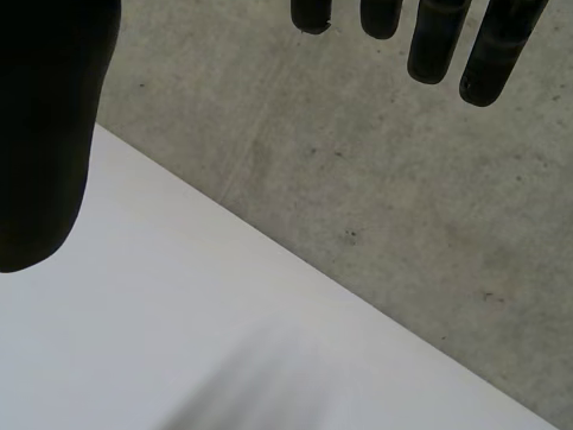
Which one is less deep in the scene, the spot at (538, 77) or the spot at (426, 264)? Return JSON.
Answer: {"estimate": "spot at (538, 77)"}
Which one is less deep in the scene, the spot at (113, 196) or the spot at (258, 226)? Return JSON.
Answer: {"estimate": "spot at (113, 196)"}
Estimate depth: the spot at (293, 144). Answer in cm. Return JSON.
Answer: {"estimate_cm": 69.4}
What's the z-distance of the spot at (551, 379) from the camera, in cm? Return JSON.
Answer: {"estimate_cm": 63.3}
